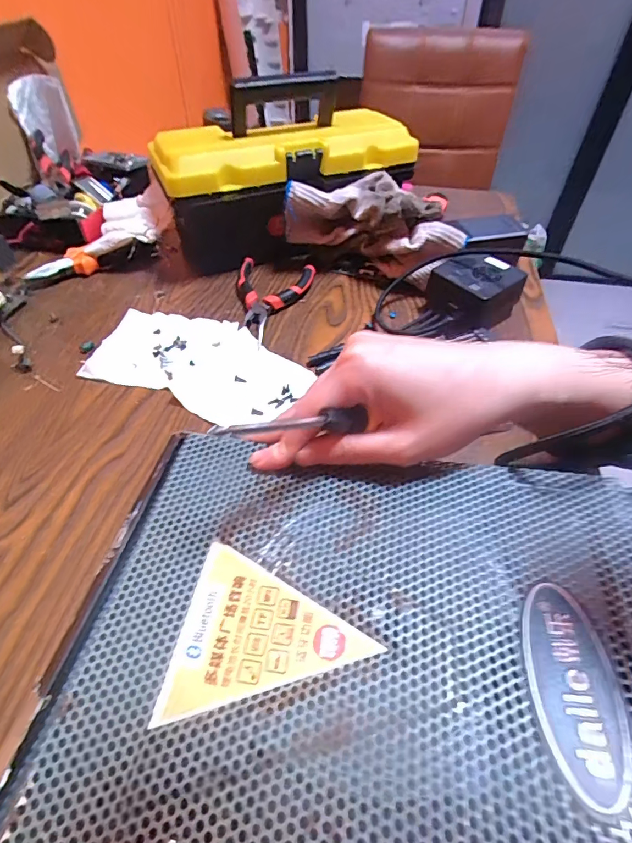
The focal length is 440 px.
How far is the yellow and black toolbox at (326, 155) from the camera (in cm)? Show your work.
Opposite edges: (186, 263), (399, 121)
Real size across the line of sight ≈ 31.2 cm
Size in pixels = √((399 - 186)² + (263 - 121)²) = 256 px
Depth = focal length × real size / size in pixels = 440 × 31.2 / 256 = 53.6 cm
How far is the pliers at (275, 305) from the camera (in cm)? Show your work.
Opposite edges: (311, 264), (259, 343)
Real size across the line of sight ≈ 10.6 cm
Size in pixels = √((311 - 259)² + (343 - 264)²) = 95 px
Depth = focal length × real size / size in pixels = 440 × 10.6 / 95 = 49.1 cm
